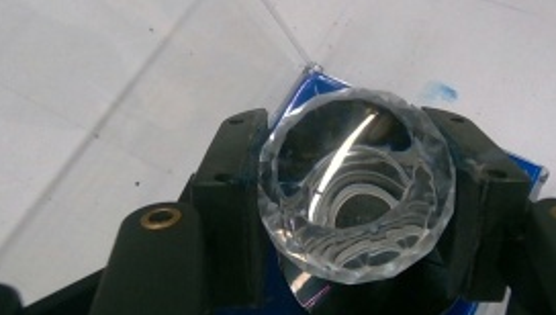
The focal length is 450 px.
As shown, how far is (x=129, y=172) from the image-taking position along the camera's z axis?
17.7 cm

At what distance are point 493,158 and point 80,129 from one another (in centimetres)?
16.4

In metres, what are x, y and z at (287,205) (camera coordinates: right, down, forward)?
(0.002, 0.010, 0.090)

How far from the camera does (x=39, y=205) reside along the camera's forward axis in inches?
7.12

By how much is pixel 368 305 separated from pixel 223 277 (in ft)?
0.114

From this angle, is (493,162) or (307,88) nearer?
(493,162)

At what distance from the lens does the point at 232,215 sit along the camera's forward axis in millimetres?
82

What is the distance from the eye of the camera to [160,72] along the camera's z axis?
0.194 meters

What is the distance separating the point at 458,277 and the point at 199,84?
132mm

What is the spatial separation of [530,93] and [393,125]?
0.093 metres

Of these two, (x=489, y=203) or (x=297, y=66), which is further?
(x=297, y=66)

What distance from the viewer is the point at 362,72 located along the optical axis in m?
0.171

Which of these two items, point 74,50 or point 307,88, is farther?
point 74,50

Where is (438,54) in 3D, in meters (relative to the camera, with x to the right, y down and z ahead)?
(0.062, -0.040, 0.167)

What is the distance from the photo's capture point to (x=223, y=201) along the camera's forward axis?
8.1 cm

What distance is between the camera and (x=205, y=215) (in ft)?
0.269

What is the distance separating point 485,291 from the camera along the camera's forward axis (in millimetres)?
84
